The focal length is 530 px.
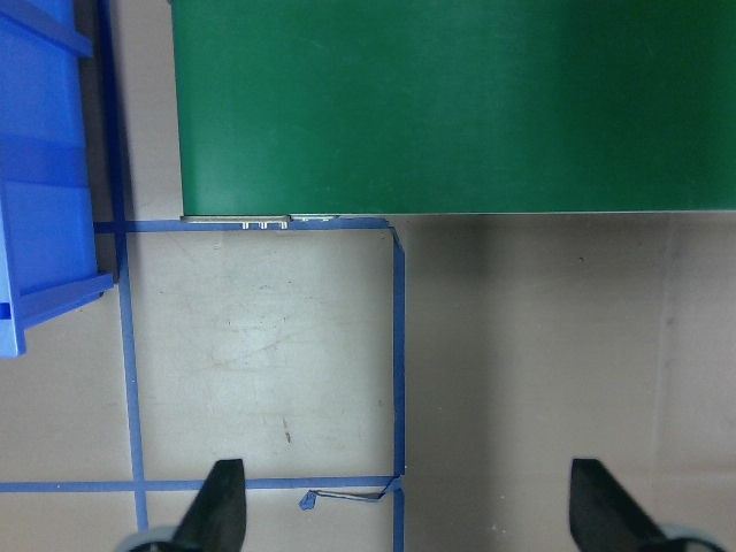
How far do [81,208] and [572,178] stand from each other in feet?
1.255

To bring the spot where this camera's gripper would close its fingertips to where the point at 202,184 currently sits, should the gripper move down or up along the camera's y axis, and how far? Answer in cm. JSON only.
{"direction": "up", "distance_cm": 12.4}

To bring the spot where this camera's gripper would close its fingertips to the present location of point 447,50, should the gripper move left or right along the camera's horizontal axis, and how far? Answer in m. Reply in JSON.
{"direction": "right", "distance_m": 0.041}

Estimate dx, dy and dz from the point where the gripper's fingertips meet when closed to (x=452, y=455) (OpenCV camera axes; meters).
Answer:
(0.063, 0.107, 0.333)

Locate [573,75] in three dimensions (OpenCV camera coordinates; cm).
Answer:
(14.3, -14.4, 37.8)

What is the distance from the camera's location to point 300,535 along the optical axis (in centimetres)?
50.1

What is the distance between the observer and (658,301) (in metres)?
0.478

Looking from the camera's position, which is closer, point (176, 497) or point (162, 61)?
point (162, 61)

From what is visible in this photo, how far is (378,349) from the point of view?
47.7cm

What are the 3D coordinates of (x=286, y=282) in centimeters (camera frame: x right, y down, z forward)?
(-7.4, 0.4, 46.6)

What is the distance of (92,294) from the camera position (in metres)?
0.441

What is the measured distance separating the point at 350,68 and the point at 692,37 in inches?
9.63

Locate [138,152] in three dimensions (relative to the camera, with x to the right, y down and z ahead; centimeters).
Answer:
(-19.5, -10.5, 44.6)

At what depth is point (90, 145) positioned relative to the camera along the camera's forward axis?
445 millimetres

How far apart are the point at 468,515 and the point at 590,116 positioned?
0.367 meters

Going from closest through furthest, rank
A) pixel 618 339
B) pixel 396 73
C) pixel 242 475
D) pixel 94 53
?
pixel 242 475 < pixel 396 73 < pixel 94 53 < pixel 618 339

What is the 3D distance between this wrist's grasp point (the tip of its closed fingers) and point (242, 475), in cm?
5.0

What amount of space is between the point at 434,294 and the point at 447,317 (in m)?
0.024

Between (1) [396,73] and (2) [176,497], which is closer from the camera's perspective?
(1) [396,73]

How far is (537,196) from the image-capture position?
388 millimetres

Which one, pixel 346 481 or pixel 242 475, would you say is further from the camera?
pixel 346 481

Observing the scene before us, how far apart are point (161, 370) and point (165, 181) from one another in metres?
0.167

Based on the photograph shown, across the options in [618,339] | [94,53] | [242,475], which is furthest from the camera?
[618,339]

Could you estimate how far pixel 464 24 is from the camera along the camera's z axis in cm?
37.1

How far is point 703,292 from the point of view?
477 mm

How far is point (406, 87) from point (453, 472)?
13.41 inches

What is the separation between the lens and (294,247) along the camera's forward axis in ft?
1.516
